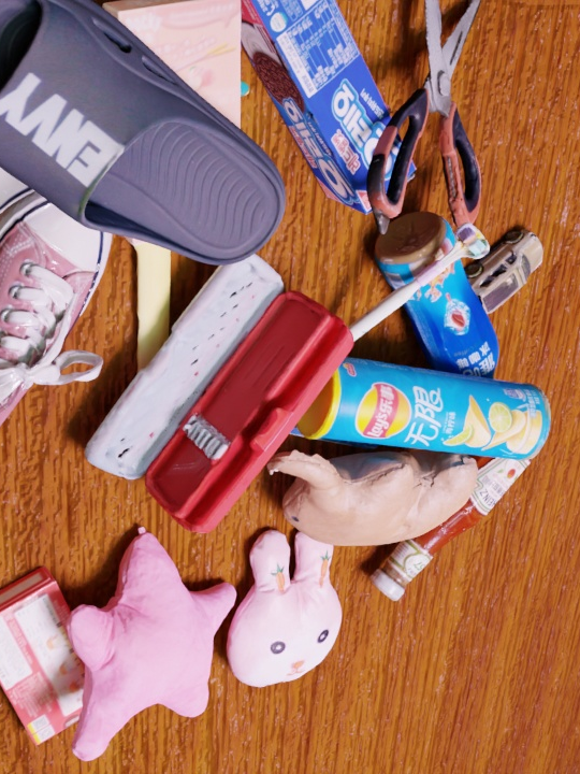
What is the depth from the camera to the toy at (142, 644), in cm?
82.9
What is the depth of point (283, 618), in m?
0.891
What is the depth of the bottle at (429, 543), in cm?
96.4
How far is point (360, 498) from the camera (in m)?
0.811
